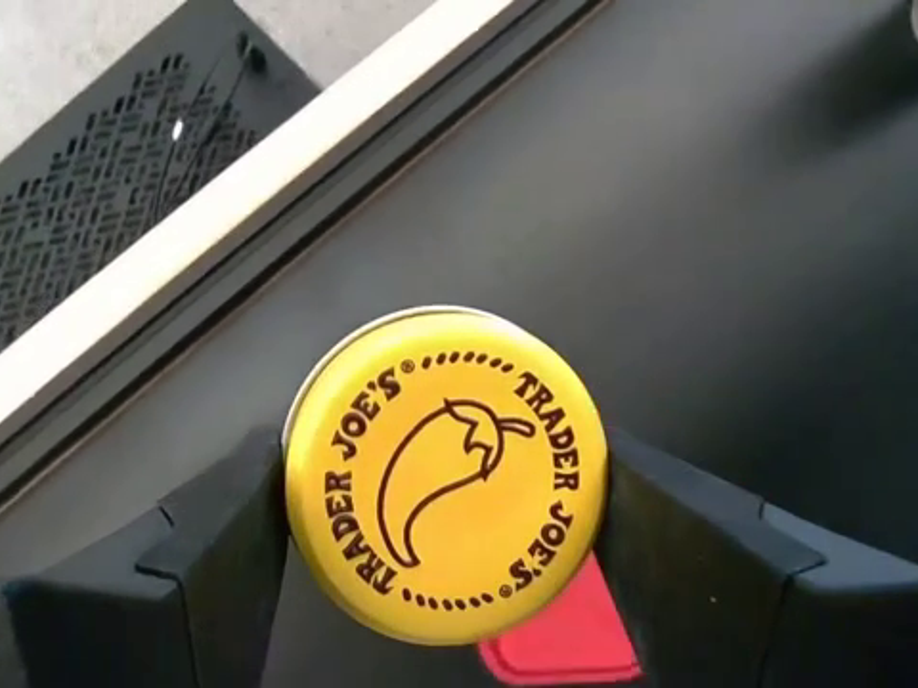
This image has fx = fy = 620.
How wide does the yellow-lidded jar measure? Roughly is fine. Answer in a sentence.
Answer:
The breadth of the yellow-lidded jar is about 5 centimetres.
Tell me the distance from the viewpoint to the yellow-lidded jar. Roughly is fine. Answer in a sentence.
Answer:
Looking through the camera, the yellow-lidded jar is about 9 centimetres away.
